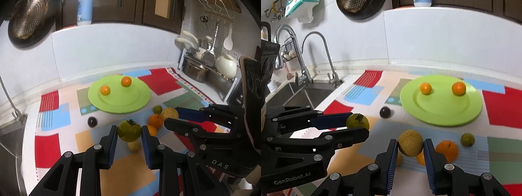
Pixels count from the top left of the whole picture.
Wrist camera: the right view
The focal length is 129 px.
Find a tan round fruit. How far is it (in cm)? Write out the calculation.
Location: (410, 142)
Endpoints: (410, 129), (410, 156)
Size in pixels = 156 - 129 = 27 px
Physical size ~ 2.5 cm
Depth = focal length * physical size / size in pixels = 129 * 2.5 / 27 = 11.9 cm
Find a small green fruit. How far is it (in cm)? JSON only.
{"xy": [467, 140], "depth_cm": 21.5}
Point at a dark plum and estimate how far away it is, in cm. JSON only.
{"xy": [384, 112], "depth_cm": 28.8}
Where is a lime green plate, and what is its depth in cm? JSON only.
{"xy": [440, 110], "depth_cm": 30.4}
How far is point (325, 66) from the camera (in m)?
0.553
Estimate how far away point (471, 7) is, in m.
0.298
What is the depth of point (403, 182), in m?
0.183
